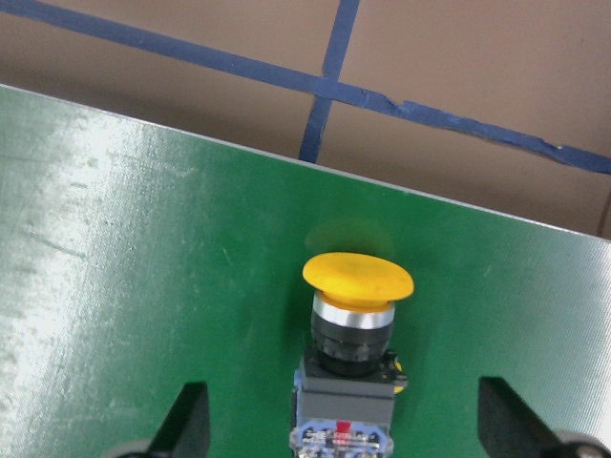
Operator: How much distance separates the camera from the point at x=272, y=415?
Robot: The depth is 18.2 centimeters.
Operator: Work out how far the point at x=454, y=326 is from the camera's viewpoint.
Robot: 17.9 centimeters, roughly.
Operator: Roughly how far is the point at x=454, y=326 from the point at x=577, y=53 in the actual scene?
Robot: roughly 16.5 centimeters
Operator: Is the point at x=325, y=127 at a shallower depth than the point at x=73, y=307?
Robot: No
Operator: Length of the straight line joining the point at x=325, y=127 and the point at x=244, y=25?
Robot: Around 6.7 centimeters, point to point.
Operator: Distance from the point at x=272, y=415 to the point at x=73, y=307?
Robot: Approximately 9.1 centimeters.
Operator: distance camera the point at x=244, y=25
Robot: Estimated at 23.0 centimeters.
